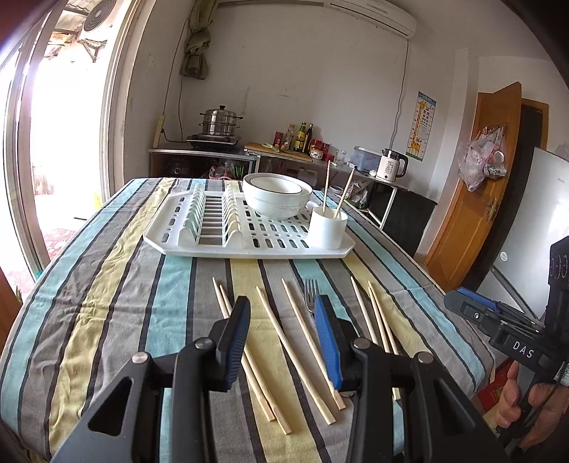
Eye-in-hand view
Query: Is the striped tablecloth seen at <107, 303> farther from the camera than the spot at <437, 279>? Yes or no?
Result: No
Query: the spot at <136, 280> or the rack stand white ceramic bowls seen at <276, 196> nearer to camera
Result: The spot at <136, 280>
Query: Can you tell if the white cylindrical cup seen at <327, 228> is more than 0.9 m away from the camera? Yes or no?
Result: No
Query: Measure how far the white cylindrical cup seen at <327, 228> and the spot at <156, 168> are from each other. Answer in m. Round it.
Result: Approx. 1.42 m
Query: Does the camera see the spot at <156, 168> from a shorter distance than the white slotted plastic dish rack seen at <249, 246>? Yes or no?
Result: No
Query: Give the depth of the spot at <194, 144> relative to the camera. Answer in m. Round it.
Result: Approx. 1.23 m
Query: What's the depth of the spot at <469, 227> in this frame? Answer in m. Round it.
Result: Approx. 1.28 m
